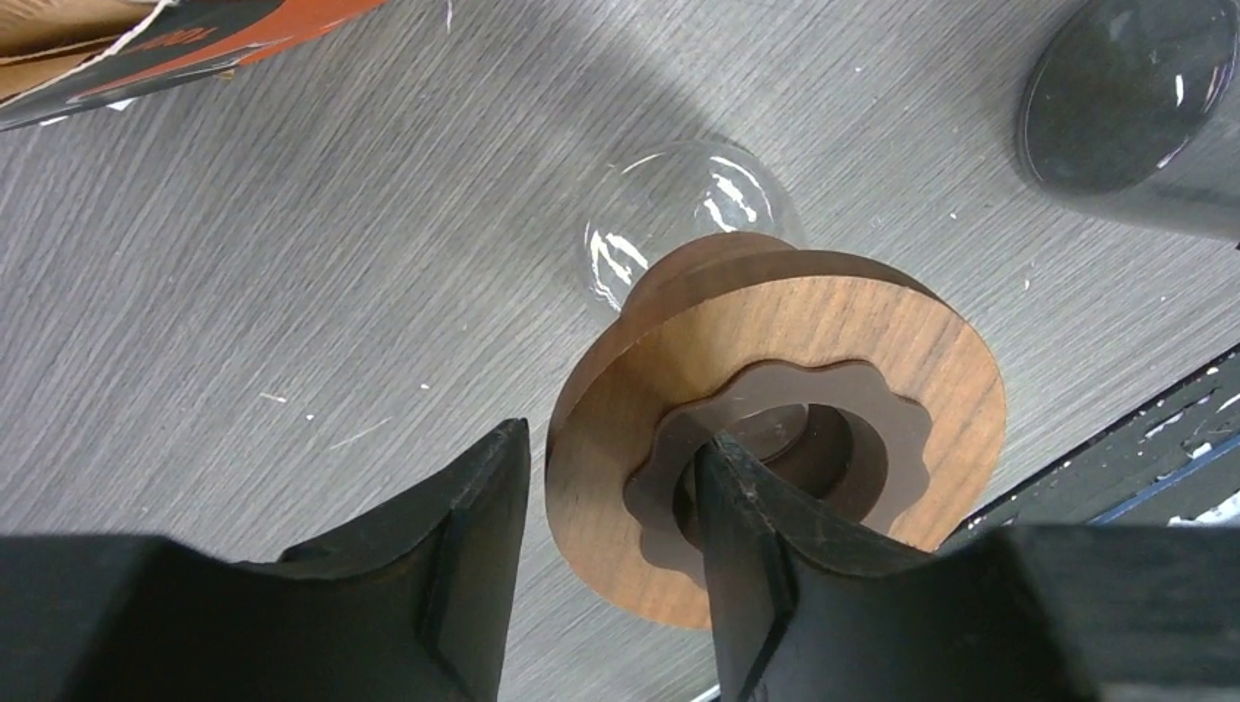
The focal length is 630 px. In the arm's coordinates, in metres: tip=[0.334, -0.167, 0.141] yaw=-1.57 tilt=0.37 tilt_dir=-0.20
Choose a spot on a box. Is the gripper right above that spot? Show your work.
Box: at (92, 51)
Spot straight below the gripper: (609, 430)
Gap right in the picture ≈ -0.079 m
Gap up in the picture ≈ 0.082 m
Picture right, in the arm's axes = (cos(yaw), sin(yaw)) = (cos(-1.57), sin(-1.57)) = (0.001, -1.000)
Picture up, in the arm's axes = (-sin(yaw), cos(yaw)) = (1.000, 0.001)
Move = gap right × picture right + gap up × picture up = -0.079 × (0.001, -1.000) + 0.082 × (1.000, 0.001) = (0.082, 0.079) m
New position = tip + move = (0.334, -0.167) + (0.082, 0.079) = (0.416, -0.088) m
Length of the move = √(0.082² + 0.079²) = 0.114 m
Lined up (within 0.02 m)? 0.114 ≥ 0.02, so no
